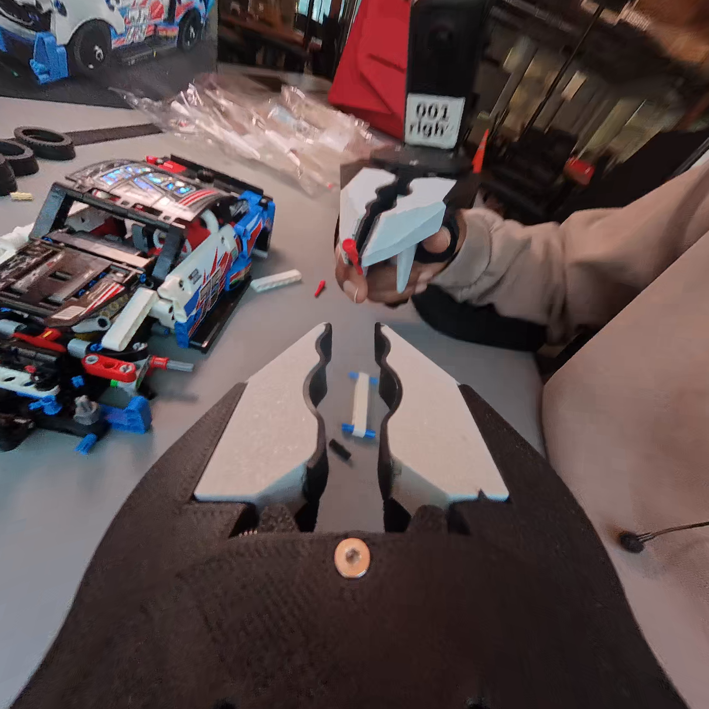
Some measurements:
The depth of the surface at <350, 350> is 260 millimeters.
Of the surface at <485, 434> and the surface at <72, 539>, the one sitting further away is the surface at <72, 539>.
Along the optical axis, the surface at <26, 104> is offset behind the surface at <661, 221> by 103 millimeters.
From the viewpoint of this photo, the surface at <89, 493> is 136 millimeters away.
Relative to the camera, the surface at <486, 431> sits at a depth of 79 millimeters.
